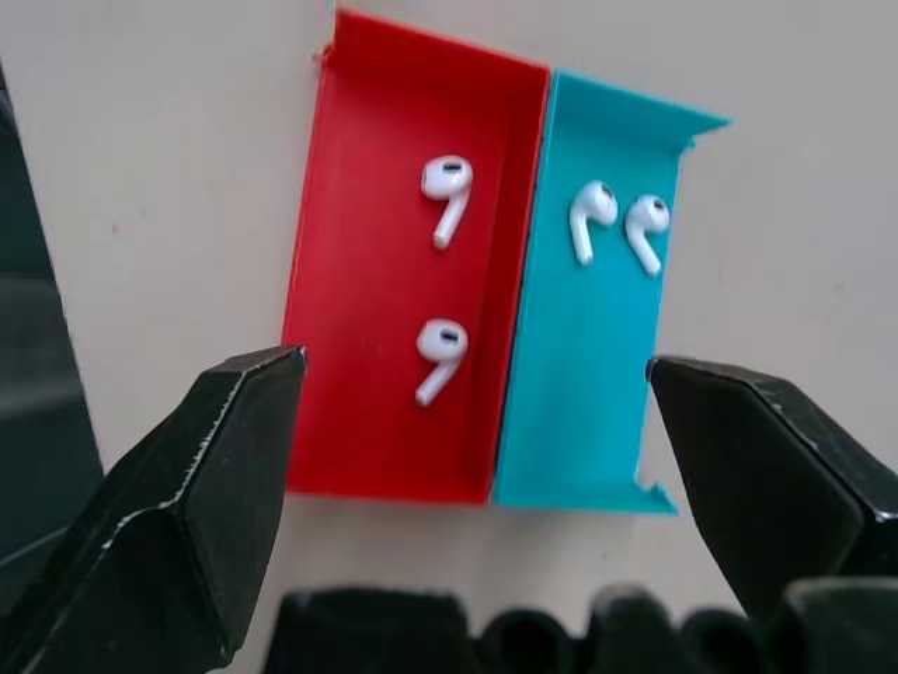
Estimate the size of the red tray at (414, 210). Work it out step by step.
True span ≈ 15.8 cm
Endpoints: (375, 496), (439, 38)
Span in the image = sqrt((439 - 375)^2 + (496 - 38)^2) = 462 px
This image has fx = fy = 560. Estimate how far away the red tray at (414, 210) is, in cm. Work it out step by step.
Depth = focal length * true span / span in the image = 560 * 15.8 / 462 = 19.2 cm
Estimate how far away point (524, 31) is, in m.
0.214
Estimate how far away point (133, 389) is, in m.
0.185
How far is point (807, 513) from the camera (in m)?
0.064
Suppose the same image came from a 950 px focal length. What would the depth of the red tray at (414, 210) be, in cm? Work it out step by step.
Depth = focal length * true span / span in the image = 950 * 15.8 / 462 = 32.5 cm
